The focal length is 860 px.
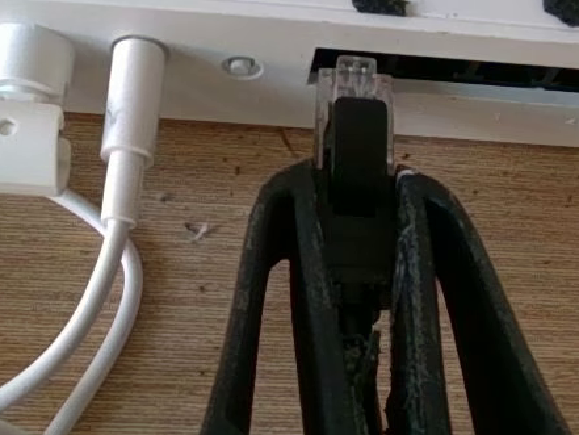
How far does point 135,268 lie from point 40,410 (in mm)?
27

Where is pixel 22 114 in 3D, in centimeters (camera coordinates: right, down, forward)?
(-3.8, -1.5, 12.2)

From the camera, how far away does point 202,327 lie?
0.141 metres

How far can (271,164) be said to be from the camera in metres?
0.155

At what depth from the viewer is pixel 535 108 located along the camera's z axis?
14.8 cm

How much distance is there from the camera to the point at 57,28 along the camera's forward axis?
5.06 inches

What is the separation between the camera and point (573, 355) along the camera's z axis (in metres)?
0.146

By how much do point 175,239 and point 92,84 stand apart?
2.9cm

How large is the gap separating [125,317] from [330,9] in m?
0.058

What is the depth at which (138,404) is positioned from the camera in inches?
5.31

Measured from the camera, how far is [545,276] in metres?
0.152

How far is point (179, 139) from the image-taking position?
0.505 ft

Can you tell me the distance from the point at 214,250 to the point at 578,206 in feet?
0.222

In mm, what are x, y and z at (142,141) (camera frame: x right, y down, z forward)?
(-22, -11, 126)

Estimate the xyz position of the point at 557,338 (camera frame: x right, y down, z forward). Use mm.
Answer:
(47, 21, 147)

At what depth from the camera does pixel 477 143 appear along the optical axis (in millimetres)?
161

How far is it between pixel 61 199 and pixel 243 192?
0.104 ft
